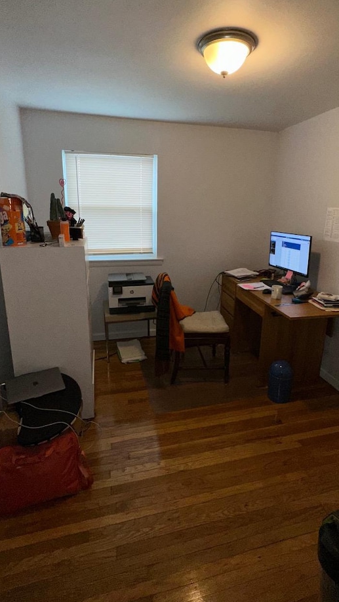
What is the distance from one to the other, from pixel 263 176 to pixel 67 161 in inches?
85.2

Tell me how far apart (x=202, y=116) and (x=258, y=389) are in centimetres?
259

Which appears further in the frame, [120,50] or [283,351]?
[283,351]

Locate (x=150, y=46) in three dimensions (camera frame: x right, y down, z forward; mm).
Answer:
(-102, -1383, 1542)

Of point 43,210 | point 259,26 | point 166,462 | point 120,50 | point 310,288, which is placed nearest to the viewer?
point 259,26

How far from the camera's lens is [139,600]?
1319mm

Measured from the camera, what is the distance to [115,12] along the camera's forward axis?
127cm

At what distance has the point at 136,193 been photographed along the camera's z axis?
326 cm

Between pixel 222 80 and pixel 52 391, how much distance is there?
2.29 m

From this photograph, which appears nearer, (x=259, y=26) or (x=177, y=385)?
(x=259, y=26)

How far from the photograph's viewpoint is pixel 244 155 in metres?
3.26

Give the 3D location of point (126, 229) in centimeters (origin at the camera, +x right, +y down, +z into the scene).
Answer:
(-47, -82, 337)

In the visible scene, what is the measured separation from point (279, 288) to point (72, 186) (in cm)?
229

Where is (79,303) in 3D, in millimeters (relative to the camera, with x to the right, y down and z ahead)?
(-580, 9, 1998)

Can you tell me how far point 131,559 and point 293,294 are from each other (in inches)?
81.3

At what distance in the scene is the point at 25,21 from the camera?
4.54 feet

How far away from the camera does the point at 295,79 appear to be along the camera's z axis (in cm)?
185

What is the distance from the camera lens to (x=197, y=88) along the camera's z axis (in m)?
2.10

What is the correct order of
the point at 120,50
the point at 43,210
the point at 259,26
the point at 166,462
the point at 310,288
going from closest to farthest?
1. the point at 259,26
2. the point at 120,50
3. the point at 166,462
4. the point at 310,288
5. the point at 43,210

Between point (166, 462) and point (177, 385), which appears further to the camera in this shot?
point (177, 385)

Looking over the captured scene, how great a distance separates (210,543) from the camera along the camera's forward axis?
4.97 feet

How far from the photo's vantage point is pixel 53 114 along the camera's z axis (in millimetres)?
2809

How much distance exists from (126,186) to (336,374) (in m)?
2.78
